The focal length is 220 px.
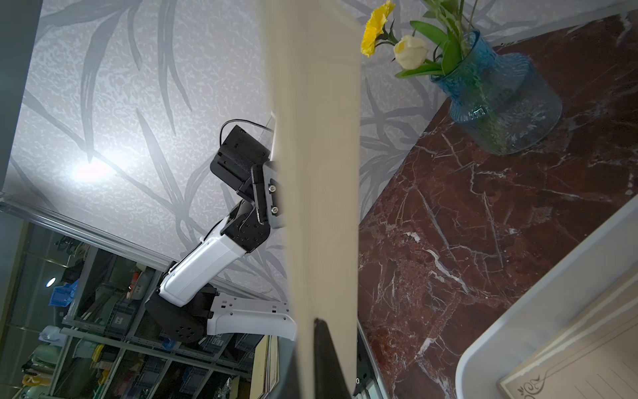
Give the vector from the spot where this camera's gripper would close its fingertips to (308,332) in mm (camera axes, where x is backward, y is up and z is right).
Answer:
(11, 5, -2)

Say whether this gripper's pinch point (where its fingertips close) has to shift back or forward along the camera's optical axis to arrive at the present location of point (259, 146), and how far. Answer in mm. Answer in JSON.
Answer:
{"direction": "forward", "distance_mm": 218}

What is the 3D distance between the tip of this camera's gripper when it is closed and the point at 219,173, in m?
0.27

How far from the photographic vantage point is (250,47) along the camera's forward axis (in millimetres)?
579

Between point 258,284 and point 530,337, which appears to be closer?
point 530,337

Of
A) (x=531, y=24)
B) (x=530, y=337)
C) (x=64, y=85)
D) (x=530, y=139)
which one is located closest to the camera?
(x=530, y=337)

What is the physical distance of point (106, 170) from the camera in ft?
2.07

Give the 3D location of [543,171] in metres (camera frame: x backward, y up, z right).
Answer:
(-0.357, 0.044, 0.370)

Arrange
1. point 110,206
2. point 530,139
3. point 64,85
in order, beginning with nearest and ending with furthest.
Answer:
point 530,139 → point 64,85 → point 110,206

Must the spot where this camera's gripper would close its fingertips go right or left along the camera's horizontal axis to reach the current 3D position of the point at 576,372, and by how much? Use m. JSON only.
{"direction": "right", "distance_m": 0.282}

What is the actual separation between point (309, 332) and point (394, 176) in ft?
2.21

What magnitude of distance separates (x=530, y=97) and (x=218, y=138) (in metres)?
0.68

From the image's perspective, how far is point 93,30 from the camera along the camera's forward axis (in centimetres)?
52.3

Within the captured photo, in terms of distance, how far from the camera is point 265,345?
91.7 centimetres

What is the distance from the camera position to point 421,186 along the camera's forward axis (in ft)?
1.88

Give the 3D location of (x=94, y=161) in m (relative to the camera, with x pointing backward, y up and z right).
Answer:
(-0.620, 0.102, -0.602)

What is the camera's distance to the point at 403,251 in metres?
0.53

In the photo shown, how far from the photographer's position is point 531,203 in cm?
35.1

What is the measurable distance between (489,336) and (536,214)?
20.0 centimetres

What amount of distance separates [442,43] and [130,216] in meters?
0.87

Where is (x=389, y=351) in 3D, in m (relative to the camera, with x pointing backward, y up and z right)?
(-0.449, -0.282, 0.156)

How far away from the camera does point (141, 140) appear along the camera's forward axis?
619 millimetres

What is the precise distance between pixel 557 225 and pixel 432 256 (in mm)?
191

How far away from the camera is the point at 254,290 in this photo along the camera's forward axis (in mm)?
852

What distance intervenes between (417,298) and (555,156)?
31.5 cm

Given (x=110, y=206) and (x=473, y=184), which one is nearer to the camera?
(x=473, y=184)

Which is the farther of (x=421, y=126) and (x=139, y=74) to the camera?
(x=421, y=126)
